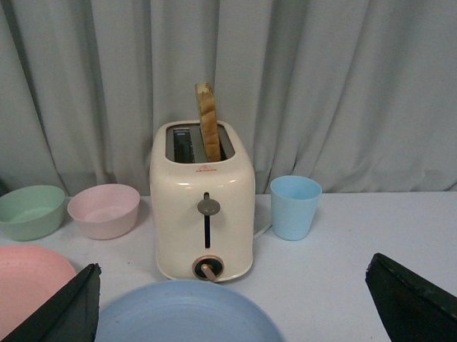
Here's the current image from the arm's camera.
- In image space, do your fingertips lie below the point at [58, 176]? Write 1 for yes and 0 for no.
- 1.
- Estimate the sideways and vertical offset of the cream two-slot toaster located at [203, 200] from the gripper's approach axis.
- Move 0.1 in to the right and 4.6 in down.
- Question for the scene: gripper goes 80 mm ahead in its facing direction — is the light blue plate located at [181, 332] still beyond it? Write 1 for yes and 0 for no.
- 1
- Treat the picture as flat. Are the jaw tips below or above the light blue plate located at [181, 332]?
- In the picture, the jaw tips are above the light blue plate located at [181, 332].
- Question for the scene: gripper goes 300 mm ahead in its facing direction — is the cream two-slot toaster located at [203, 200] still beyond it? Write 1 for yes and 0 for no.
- 0
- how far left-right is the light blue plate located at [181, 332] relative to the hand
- Roughly 0.9 in to the left.
